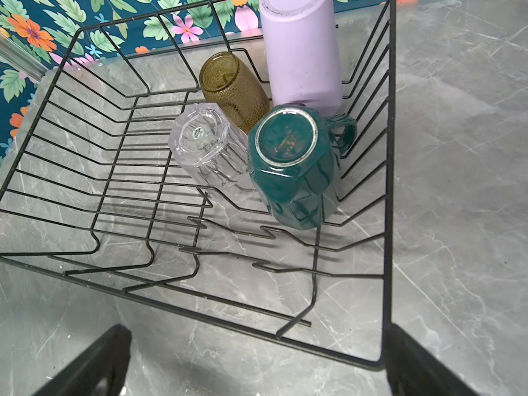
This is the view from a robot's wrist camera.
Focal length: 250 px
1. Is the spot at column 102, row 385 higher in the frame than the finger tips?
no
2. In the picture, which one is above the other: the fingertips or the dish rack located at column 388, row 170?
the dish rack located at column 388, row 170
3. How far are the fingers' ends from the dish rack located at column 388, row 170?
approx 146 millimeters
